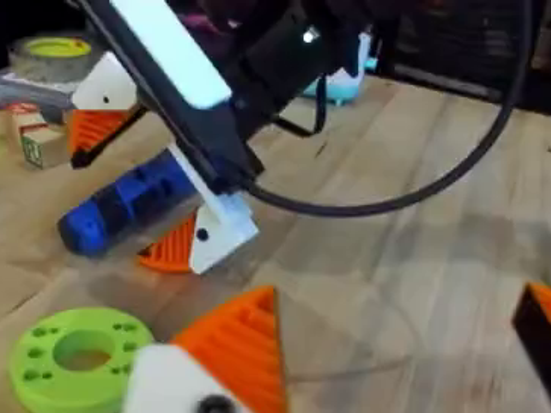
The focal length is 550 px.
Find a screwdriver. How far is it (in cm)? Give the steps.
Location: (129, 205)
Edge pixels: (108, 183), (140, 231)
Apparent span = √((140 - 108)² + (231 - 183)²) = 58 px
Actual span ≈ 5.1 cm
Depth = focal length · actual span / apparent span = 550 · 5.1 / 58 = 48.4 cm
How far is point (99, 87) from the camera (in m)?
0.42
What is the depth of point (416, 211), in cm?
58.5
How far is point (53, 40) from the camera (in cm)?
72.7
